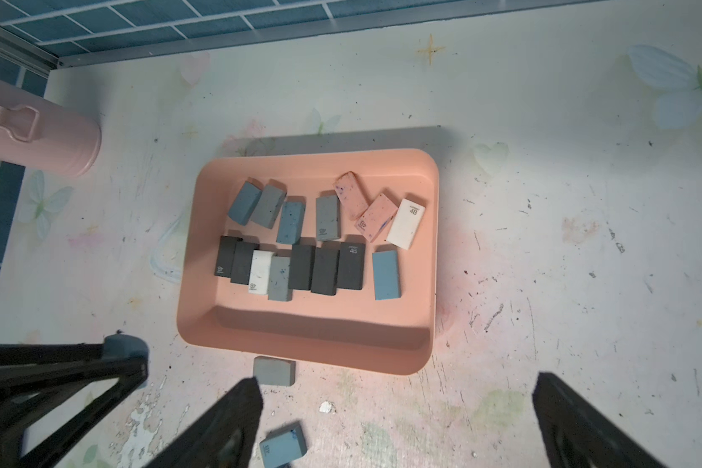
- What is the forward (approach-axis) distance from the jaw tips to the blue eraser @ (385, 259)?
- 17.9 cm forward.
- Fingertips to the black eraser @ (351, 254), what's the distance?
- approx 20.5 cm
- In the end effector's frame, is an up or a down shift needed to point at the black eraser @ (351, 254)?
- Shift down.
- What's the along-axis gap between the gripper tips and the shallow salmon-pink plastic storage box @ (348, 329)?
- The shallow salmon-pink plastic storage box: 15.6 cm.
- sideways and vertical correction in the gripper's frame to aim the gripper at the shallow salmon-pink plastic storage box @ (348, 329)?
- Go 4.4 cm left and 13.6 cm down.
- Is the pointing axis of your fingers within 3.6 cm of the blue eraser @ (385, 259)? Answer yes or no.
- No.
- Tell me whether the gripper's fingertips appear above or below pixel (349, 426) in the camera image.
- The gripper's fingertips appear above pixel (349, 426) in the camera image.
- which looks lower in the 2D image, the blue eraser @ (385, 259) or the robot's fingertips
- The robot's fingertips are lower in the 2D image.
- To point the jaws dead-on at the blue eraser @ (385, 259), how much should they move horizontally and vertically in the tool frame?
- Shift 0.6 cm left and 7.0 cm down.
